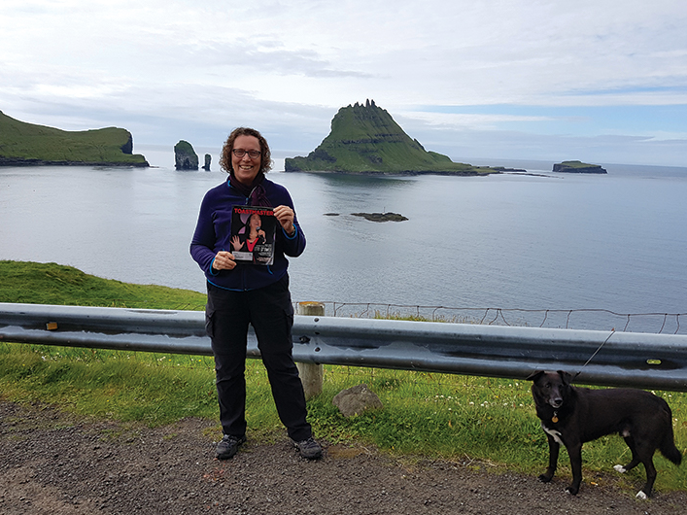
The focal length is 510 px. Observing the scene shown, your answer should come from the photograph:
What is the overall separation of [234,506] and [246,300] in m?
1.45

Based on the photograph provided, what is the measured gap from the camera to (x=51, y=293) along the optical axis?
2445 cm

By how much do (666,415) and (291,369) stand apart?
8.87 feet

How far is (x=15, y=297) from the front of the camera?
860 inches

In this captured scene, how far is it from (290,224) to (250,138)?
778mm

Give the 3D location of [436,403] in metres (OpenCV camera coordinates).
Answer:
(0.87, 1.37, 4.75)

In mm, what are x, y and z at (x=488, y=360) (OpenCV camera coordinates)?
(1183, 839, 4144)

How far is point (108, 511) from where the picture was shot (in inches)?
125

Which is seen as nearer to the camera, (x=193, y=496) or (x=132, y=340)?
(x=193, y=496)

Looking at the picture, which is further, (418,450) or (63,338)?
(63,338)

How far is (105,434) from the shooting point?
13.7 ft

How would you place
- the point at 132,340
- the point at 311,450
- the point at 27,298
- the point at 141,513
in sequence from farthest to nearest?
the point at 27,298
the point at 132,340
the point at 311,450
the point at 141,513

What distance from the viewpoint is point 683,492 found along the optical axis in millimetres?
3443

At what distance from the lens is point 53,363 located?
542cm

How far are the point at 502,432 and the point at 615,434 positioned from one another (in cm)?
84

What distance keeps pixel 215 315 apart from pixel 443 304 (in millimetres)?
42516

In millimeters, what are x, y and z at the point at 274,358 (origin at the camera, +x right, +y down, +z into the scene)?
(-555, 808, 4048)

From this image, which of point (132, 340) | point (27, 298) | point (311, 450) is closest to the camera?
point (311, 450)

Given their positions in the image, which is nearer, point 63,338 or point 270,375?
point 270,375

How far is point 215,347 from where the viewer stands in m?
4.07

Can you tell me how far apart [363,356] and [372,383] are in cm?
140

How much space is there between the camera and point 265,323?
13.0 ft

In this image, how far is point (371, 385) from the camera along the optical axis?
5.59 metres
